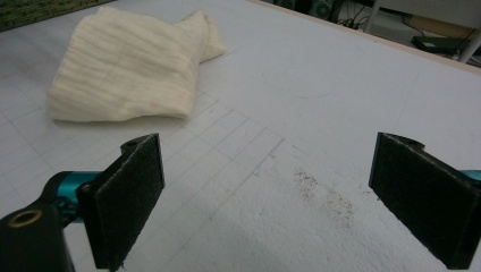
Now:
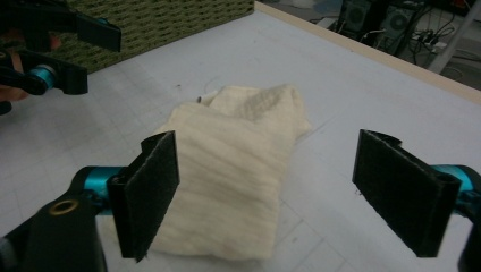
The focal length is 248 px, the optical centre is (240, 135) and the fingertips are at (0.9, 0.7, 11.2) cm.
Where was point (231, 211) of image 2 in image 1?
[155, 81]
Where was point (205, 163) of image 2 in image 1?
[129, 41]
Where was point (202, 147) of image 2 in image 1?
[126, 29]
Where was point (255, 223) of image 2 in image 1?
[174, 88]
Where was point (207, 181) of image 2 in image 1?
[131, 57]
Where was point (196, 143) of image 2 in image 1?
[120, 26]
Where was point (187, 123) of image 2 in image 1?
[112, 13]
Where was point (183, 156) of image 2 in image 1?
[109, 36]
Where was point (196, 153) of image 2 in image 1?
[121, 33]
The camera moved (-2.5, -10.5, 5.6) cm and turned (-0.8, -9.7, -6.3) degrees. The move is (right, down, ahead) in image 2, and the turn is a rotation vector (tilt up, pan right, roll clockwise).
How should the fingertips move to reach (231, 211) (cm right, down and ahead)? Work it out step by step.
Match in image 1: (155, 81)
Lens distortion: small
Without the rotation = (155, 81) rotated by (0.8, 9.7, 6.3) degrees = (206, 73)
Shift in y = 73 - 211 = -138 px
Pixels from centre = 73 - 135 = -62 px
Depth = (focal length * move down - pixels from centre * move ahead) / shift = (248 * (-10.5) - (-62) * 5.6) / (-138) = (-2604 - (-347.2)) / (-138) = -2256.8 / (-138) = 16.4 cm
Right of the camera = (x - centre x) * depth / focal length = (231 - 240) * 16.4 / 248 = -0.6 cm
Down from the camera = (y - centre y) * depth / focal length = (211 - 135) * 16.4 / 248 = 5.0 cm
From the fingertips = (right, down, depth) - fingertips = (-0.6, 5.0, 16.4) - (0.9, 0.7, 11.2) = (-1.5, 4.3, 5.2) cm
Would closing now pinch that exact spot? no
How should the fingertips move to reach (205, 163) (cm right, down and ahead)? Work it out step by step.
Match in image 1: (129, 41)
Lens distortion: small
Without the rotation = (129, 41) rotated by (0.8, 9.7, 6.3) degrees = (186, 33)
Shift in y = 33 - 163 = -130 px
Pixels from centre = 33 - 135 = -102 px
Depth = (focal length * move down - pixels from centre * move ahead) / shift = (248 * (-10.5) - (-102) * 5.6) / (-130) = (-2604 - (-571.2)) / (-130) = -2032.8 / (-130) = 15.6 cm
Right of the camera = (x - centre x) * depth / focal length = (205 - 240) * 15.6 / 248 = -2.2 cm
Down from the camera = (y - centre y) * depth / focal length = (163 - 135) * 15.6 / 248 = 1.8 cm
From the fingertips = (right, down, depth) - fingertips = (-2.2, 1.8, 15.6) - (0.9, 0.7, 11.2) = (-3.1, 1.1, 4.4) cm
Would closing now pinch that exact spot? no
